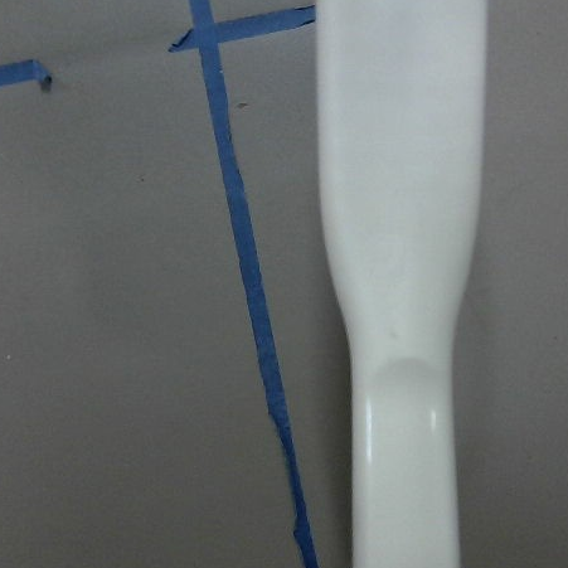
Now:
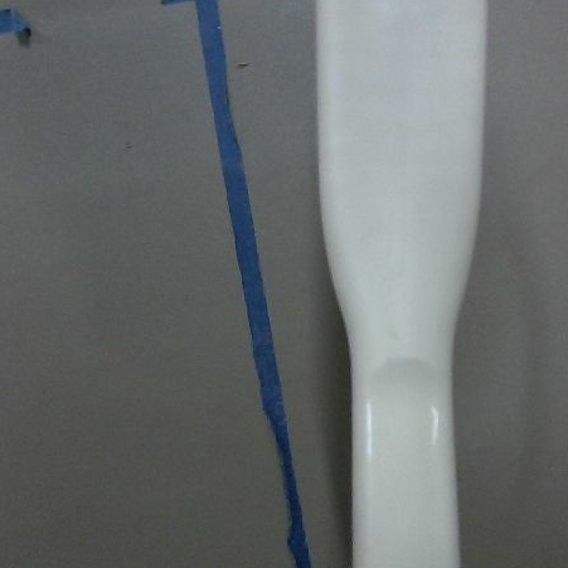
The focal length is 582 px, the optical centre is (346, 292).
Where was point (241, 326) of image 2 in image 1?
[246, 339]
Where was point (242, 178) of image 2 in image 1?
[244, 205]
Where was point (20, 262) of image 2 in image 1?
[45, 286]
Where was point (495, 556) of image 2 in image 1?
[484, 542]
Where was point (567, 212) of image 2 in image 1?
[537, 227]
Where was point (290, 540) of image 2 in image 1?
[295, 533]
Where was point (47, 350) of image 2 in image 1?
[70, 366]
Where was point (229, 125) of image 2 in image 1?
[232, 158]
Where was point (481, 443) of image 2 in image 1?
[468, 439]
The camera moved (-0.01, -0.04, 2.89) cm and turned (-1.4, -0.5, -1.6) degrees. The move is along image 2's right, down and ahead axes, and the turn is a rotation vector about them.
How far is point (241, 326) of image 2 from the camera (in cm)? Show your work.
Match in image 1: (246, 339)
Lens distortion: small
Corrected for the turn = (246, 339) rotated by (1.4, 0.5, 1.6) degrees = (250, 322)
Disparity in x = 250 − 241 = 9 px, too small to triangulate
Depth ≈ 27.2 cm
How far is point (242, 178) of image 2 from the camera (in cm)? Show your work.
Match in image 1: (244, 205)
Lens distortion: small
Corrected for the turn = (244, 205) rotated by (1.4, 0.5, 1.6) degrees = (251, 188)
Disparity in y = 188 − 178 = 10 px
Pixels from centre = 188 − 292 = -104 px
Depth = (focal length × move down − pixels from centre × move ahead) / disparity = (582 × (-0.04) − (-104) × 2.89) / 10 = (-23.28 − (-300.56)) / 10 = 277.28 / 10 = 27.7 cm
